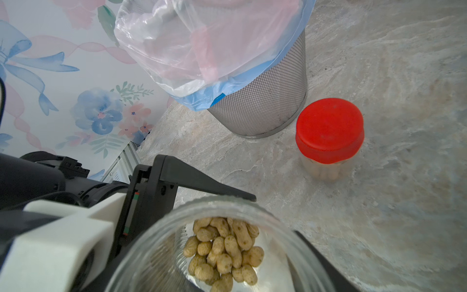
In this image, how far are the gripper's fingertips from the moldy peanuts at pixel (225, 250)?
Distance is 0.5 centimeters.
